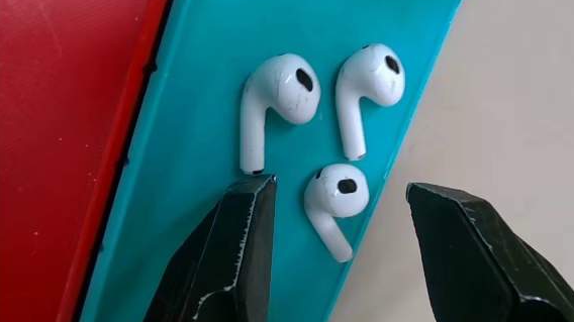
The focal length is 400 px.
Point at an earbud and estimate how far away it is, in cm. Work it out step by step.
Position in the image: (337, 193)
Endpoints: (304, 202), (352, 215)
Span in the image = sqrt((352 - 304)**2 + (215 - 202)**2) = 50 px
Actual span ~ 1.3 cm
Depth = focal length * actual span / span in the image = 400 * 1.3 / 50 = 10.4 cm
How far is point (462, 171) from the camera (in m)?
0.132
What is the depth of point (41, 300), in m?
0.082
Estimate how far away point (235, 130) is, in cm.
9.4
